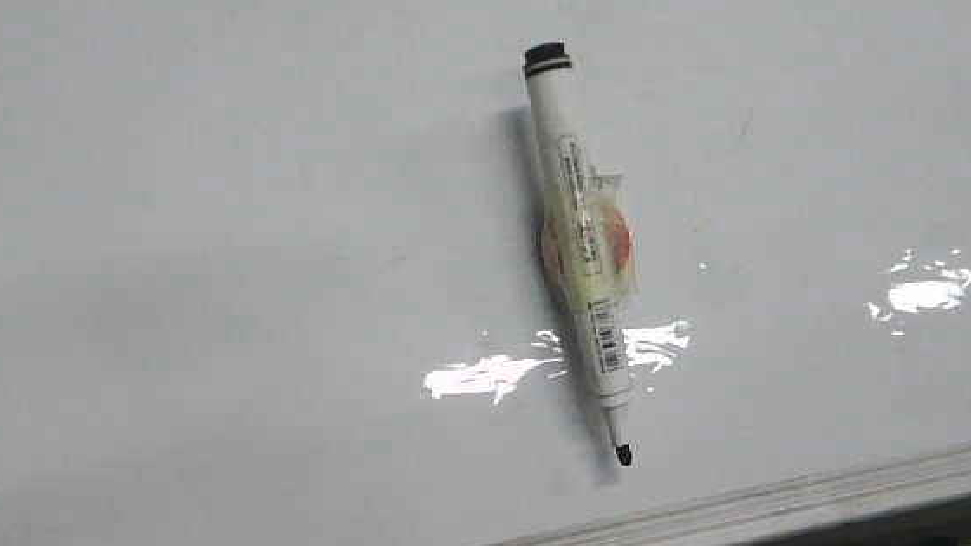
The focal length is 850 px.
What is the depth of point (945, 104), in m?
0.309
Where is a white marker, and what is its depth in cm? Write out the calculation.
Location: (585, 217)
Edge pixels: (555, 44), (619, 460)
Size in the image = √((619 − 555)² + (460 − 44)²) = 421 px
Physical size ≈ 13.5 cm
Depth = focal length × physical size / size in the image = 850 × 13.5 / 421 = 27.3 cm
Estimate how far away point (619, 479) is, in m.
0.304
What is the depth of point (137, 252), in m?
0.282
